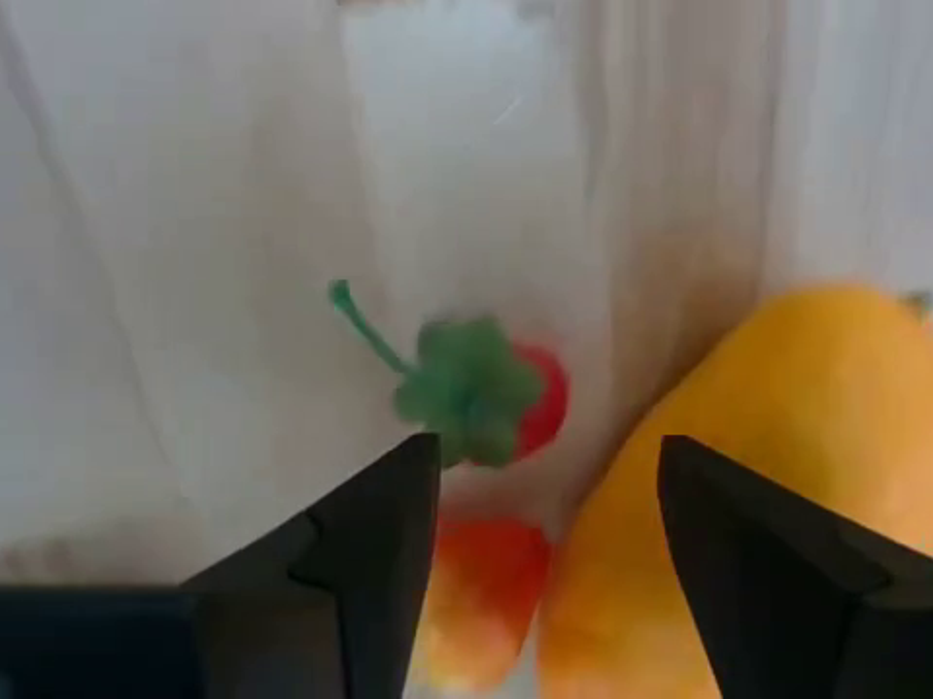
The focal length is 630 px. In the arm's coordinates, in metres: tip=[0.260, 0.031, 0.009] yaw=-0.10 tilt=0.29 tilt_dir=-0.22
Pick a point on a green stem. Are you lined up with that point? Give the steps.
Green stem: at (498, 397)
Where the gripper would land: (536, 436)
Gap right in the picture ~ -0.007 m
Gap up in the picture ~ 0.008 m
Picture right, in the arm's axes = (cos(yaw), sin(yaw)) = (cos(-0.10), sin(-0.10)) = (0.995, -0.100)
Picture up, in the arm's axes = (-sin(yaw), cos(yaw)) = (0.100, 0.995)
Move = gap right * picture right + gap up * picture up = -0.007 * (0.995, -0.100) + 0.008 * (0.100, 0.995) = (-0.006, 0.009) m
New position = tip + move = (0.260, 0.031) + (-0.006, 0.009) = (0.254, 0.040) m
Length of the move = sqrt((-0.006)**2 + 0.009**2) = 0.011 m
Lined up (within 0.02 m)? 0.011 < 0.02, so yes
